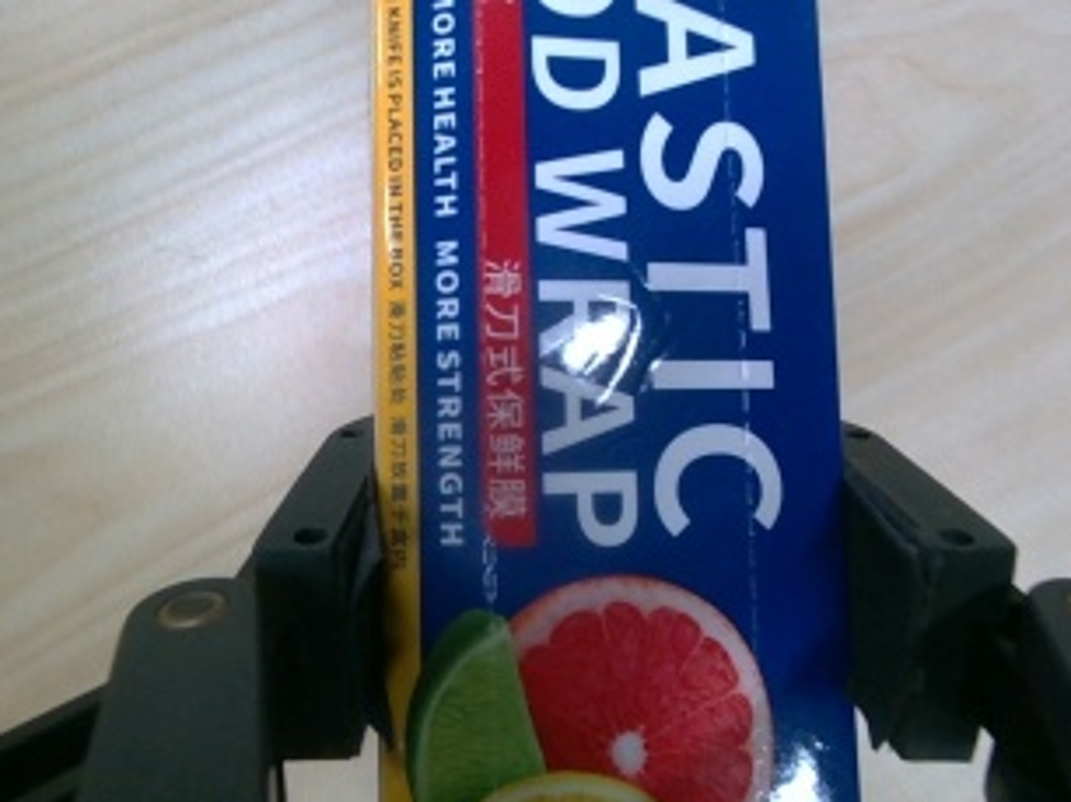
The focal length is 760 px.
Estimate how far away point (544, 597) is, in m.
0.082
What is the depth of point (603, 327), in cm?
8.8
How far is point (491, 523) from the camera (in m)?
0.084
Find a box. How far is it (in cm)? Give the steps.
Pixel: (607, 320)
Opposite edges: (380, 423), (838, 415)
Size in pixels = √((838 − 380)² + (423 − 415)²) = 458 px
True size ≈ 5.4 cm
Distance = focal length × true size / size in pixels = 760 × 5.4 / 458 = 9.0 cm
